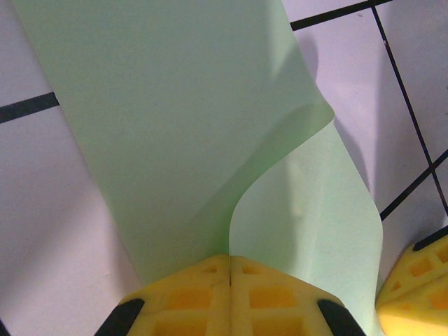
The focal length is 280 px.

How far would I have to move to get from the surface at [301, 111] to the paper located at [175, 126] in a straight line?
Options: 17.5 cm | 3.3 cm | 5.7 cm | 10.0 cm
5.7 cm

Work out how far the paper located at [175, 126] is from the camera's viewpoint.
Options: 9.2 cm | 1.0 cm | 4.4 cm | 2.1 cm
9.2 cm

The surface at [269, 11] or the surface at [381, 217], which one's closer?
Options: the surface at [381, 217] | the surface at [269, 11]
the surface at [269, 11]

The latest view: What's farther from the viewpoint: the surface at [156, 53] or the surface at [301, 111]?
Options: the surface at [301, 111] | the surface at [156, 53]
the surface at [301, 111]

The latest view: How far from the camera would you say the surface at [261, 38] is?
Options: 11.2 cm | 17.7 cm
11.2 cm

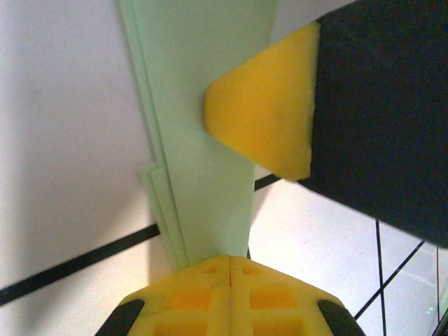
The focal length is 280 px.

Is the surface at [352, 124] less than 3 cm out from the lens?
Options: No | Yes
No

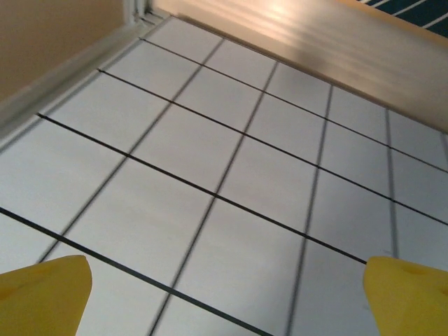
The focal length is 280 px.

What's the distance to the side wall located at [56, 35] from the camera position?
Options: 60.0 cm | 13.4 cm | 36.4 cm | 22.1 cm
36.4 cm

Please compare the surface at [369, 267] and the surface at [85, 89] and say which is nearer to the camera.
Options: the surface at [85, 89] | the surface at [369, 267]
the surface at [369, 267]

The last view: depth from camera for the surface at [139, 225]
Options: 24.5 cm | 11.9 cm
24.5 cm

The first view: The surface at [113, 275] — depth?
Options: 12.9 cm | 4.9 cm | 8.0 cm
8.0 cm

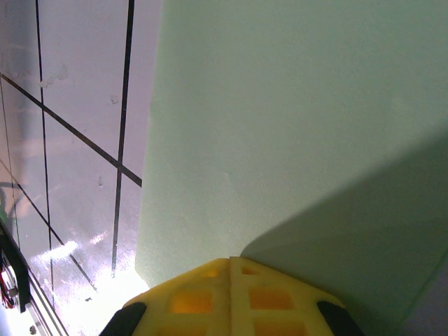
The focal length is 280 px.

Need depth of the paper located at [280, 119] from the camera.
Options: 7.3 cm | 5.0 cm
7.3 cm

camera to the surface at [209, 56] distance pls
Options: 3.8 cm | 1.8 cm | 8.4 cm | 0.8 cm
8.4 cm

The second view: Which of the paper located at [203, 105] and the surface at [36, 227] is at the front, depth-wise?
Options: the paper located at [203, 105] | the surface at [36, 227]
the surface at [36, 227]

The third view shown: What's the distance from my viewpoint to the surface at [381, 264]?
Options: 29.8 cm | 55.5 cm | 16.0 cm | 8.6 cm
8.6 cm

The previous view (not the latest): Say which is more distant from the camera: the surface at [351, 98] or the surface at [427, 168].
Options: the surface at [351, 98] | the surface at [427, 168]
the surface at [351, 98]

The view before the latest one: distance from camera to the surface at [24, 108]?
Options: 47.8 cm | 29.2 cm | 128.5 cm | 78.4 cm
29.2 cm

